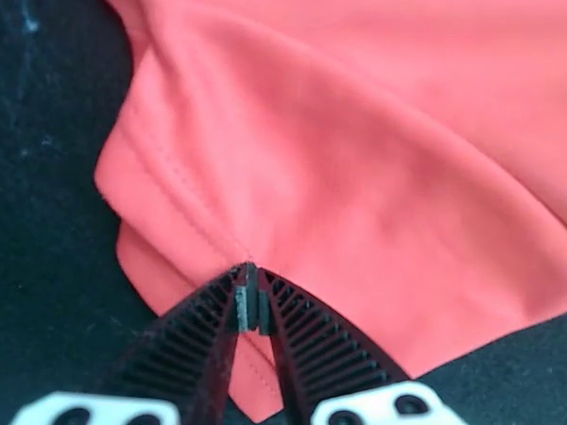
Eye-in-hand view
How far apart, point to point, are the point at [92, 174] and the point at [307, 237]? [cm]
6.8 centimetres.
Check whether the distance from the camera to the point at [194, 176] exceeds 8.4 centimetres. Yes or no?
Yes.
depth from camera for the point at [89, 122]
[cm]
12.3 centimetres.
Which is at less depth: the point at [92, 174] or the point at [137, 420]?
The point at [137, 420].
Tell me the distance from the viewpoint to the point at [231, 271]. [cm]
12.4 centimetres.
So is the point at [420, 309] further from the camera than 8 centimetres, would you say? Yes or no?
Yes.
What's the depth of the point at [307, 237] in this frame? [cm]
13.3 centimetres.
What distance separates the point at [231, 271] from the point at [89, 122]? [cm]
6.0 centimetres.
